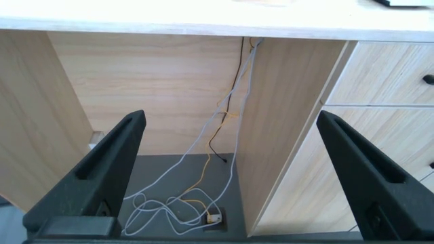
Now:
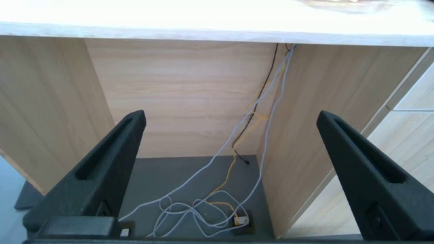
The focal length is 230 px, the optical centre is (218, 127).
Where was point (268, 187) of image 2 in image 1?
[242, 185]
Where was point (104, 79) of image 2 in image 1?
[73, 76]
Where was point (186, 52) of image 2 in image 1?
[152, 49]
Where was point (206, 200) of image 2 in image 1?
[180, 197]
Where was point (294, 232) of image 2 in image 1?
[263, 229]
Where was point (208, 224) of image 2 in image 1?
[180, 222]
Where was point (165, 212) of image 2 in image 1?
[138, 209]
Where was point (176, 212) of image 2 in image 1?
[149, 209]
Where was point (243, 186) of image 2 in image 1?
[219, 184]
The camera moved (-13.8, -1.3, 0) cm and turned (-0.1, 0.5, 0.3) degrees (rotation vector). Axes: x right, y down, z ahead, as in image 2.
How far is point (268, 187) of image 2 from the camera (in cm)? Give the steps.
Same point in image 1: (242, 185)
Lens distortion: small
Without the rotation = (242, 185) rotated by (0.1, -0.5, -0.3) degrees = (240, 184)
Disparity in x = 240 − 268 = -28 px
Pixels from centre = 240 − 218 = 22 px
Depth = (focal length × move right − pixels from centre × move ahead) ÷ disparity = (230 × (-13.8) − 22 × 0) ÷ (-28) = (-3174 − 0) ÷ (-28) = -3174 ÷ (-28) = 113.4 cm
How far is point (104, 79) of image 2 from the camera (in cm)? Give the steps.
Same point in image 1: (73, 76)
Lens distortion: small
Without the rotation = (73, 76) rotated by (0.1, -0.5, -0.3) degrees = (70, 76)
Disparity in x = 70 − 104 = -34 px
Pixels from centre = 70 − 218 = -148 px
Depth = (focal length × move right − pixels from centre × move ahead) ÷ disparity = (230 × (-13.8) − (-148) × 0) ÷ (-34) = (-3174 − 0) ÷ (-34) = -3174 ÷ (-34) = 93.4 cm
